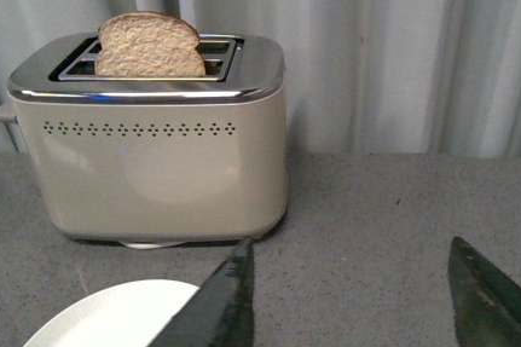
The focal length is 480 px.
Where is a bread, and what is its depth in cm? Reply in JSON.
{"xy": [145, 44], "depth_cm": 44.6}
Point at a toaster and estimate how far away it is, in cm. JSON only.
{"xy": [145, 160], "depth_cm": 43.9}
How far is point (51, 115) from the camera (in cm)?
41.6
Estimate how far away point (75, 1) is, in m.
0.560
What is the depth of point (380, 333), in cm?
41.5
